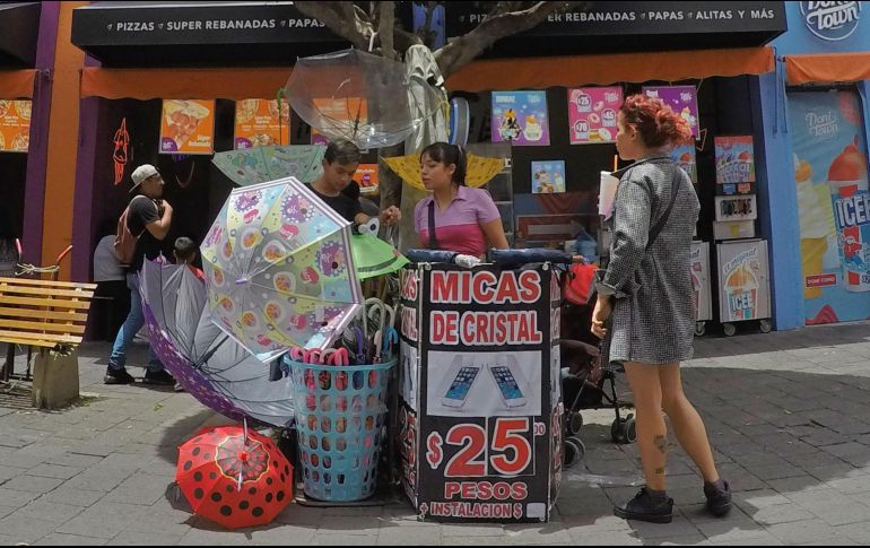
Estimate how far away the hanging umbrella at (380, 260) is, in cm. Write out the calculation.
Endpoints: (353, 260), (409, 260)
Actual span ≈ 28.5 cm
Span in the image = 409 − 353 = 56 px
Focal length ≈ 740 px
Depth = focal length × actual span ÷ span in the image = 740 × 28.5 ÷ 56 = 376.6 cm
